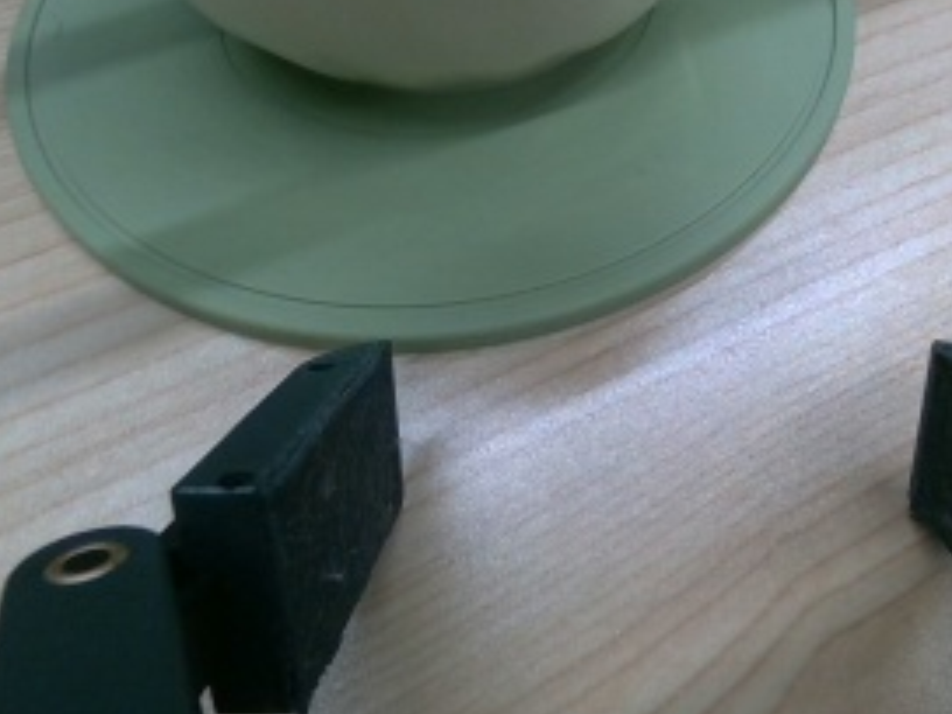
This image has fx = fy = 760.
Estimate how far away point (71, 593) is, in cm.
5.5
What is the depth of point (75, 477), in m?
0.106
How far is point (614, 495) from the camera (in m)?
0.104
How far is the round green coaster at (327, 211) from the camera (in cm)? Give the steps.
Actual span ≈ 13.9 cm
Opposite edges: (19, 140), (824, 140)
Span in the image = 824 - 19 = 805 px
Depth = focal length · actual span / span in the image = 760 · 13.9 / 805 = 13.1 cm
